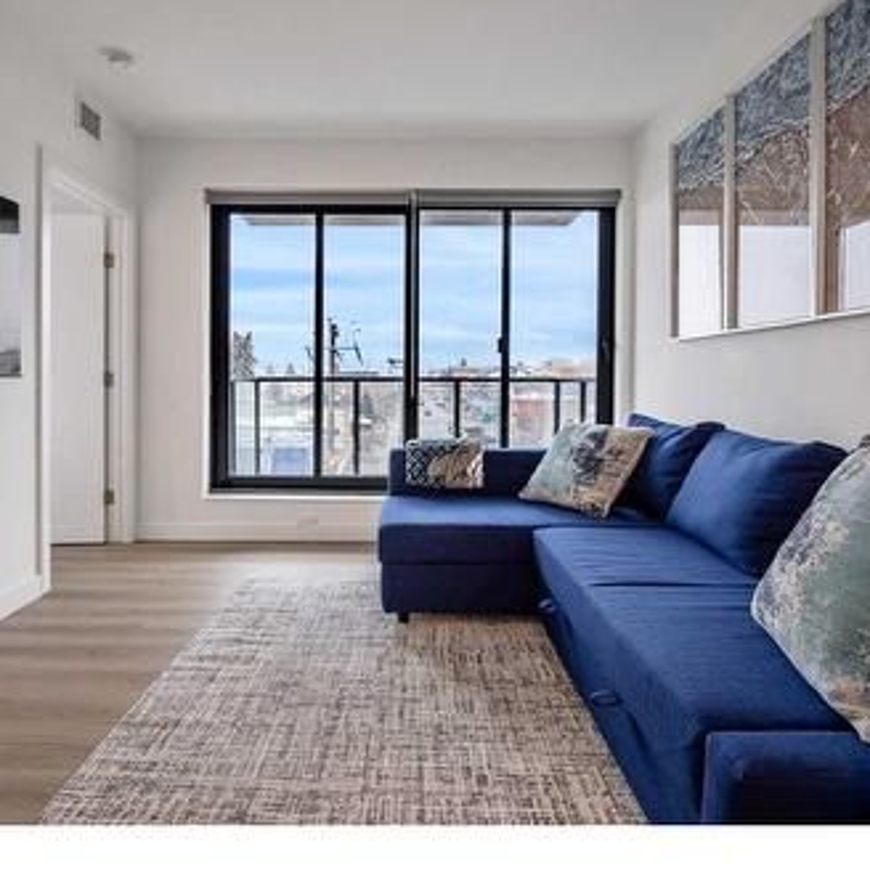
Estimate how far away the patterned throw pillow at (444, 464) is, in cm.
332.0
